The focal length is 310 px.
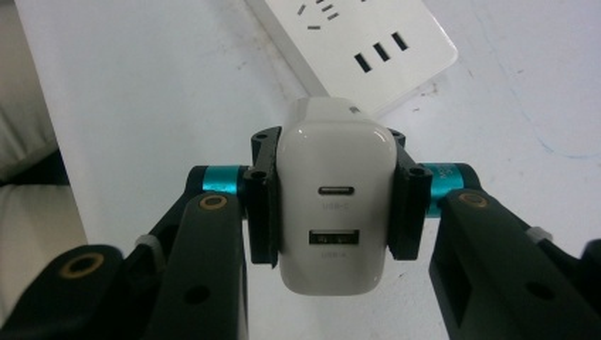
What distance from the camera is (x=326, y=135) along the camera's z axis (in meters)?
0.083

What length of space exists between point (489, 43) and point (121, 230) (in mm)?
284

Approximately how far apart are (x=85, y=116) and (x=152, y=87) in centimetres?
4.5

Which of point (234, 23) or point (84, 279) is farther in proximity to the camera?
point (234, 23)

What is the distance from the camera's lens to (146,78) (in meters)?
0.200

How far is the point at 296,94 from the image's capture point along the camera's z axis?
20.7 cm

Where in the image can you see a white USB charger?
(333, 206)

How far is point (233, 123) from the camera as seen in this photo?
20.1 cm

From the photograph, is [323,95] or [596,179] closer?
[323,95]

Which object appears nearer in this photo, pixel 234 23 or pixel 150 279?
pixel 150 279

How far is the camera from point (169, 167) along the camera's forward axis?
193 mm

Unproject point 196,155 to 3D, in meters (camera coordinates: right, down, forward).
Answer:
(-0.066, -0.009, 0.195)

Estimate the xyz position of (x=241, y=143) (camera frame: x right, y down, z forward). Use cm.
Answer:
(-3.8, -1.7, 19.9)

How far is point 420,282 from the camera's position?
0.640 ft

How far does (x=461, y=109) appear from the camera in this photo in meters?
0.216

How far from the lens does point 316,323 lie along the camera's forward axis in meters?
0.186

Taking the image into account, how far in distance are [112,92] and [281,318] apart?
17.7cm

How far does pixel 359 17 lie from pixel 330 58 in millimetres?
33
